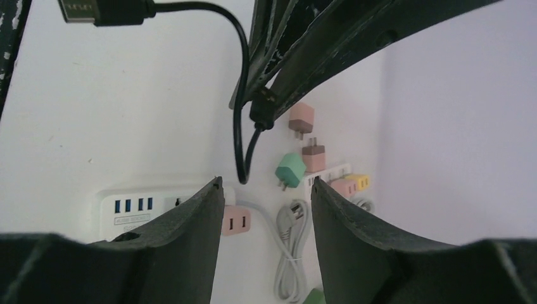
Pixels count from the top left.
left/right distance from the fingertips to the white power strip @ x=133, y=206
Reply in plain English. 13.7 centimetres to the left to line up with the white power strip @ x=133, y=206.
The plug @ x=291, y=167, left or right of the fingertips, and how much? Tell me briefly. Approximately 3.6 centimetres to the right.
I need the approach-axis distance from the fingertips to the plug @ x=291, y=167. Tell me briefly. Roughly 18.2 centimetres.
